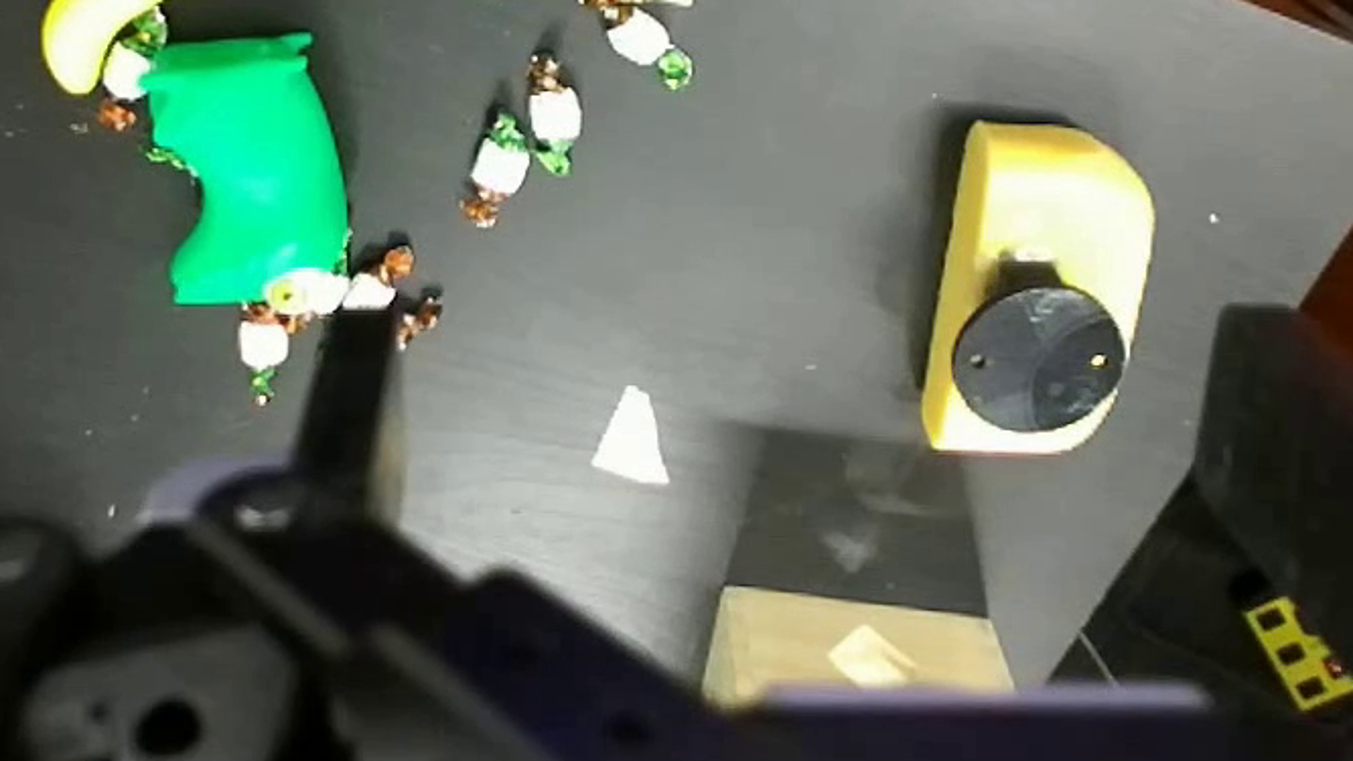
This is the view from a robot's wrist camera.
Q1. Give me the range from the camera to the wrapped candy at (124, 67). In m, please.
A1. 0.653 metres

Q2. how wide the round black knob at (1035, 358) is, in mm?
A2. 70 millimetres

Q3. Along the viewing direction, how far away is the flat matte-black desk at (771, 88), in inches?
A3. 26.2 inches

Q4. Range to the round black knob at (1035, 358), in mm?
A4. 622 millimetres

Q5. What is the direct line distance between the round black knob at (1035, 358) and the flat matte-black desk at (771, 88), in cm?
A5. 16.1 centimetres

